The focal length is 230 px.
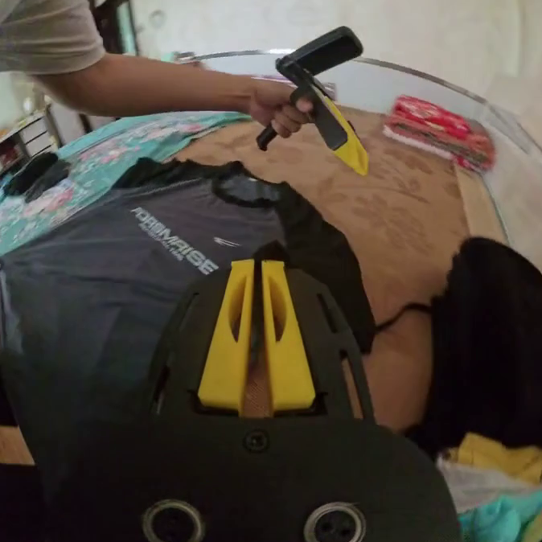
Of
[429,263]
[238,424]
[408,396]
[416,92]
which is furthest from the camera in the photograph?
[416,92]

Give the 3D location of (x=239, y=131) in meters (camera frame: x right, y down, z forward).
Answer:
(-0.131, -0.607, 0.868)

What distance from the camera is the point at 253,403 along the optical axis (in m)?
0.26

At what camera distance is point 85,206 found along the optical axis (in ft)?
1.70

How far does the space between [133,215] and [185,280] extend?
0.27 m

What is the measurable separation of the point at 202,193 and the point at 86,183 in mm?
507

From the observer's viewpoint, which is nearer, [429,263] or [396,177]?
[429,263]

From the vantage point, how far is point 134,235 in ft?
1.44

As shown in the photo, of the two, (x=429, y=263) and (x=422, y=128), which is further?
(x=422, y=128)

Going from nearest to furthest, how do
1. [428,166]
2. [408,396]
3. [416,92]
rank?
[408,396], [428,166], [416,92]

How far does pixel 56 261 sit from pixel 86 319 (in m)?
0.22

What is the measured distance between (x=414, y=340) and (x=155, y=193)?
0.67m

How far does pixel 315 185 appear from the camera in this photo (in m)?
0.58

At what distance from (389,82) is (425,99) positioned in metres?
0.27

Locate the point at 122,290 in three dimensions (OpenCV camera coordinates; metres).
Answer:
(-0.263, 0.037, 0.348)

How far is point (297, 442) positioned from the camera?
4.6cm

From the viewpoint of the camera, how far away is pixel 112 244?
1.374 feet

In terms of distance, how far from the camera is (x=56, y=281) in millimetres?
341

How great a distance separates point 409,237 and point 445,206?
0.861 feet

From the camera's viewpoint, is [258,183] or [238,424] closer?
[238,424]

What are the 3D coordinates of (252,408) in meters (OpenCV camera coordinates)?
(-0.020, 0.173, 0.253)

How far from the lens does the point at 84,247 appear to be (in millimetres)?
410

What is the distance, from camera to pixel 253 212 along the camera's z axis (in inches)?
19.38
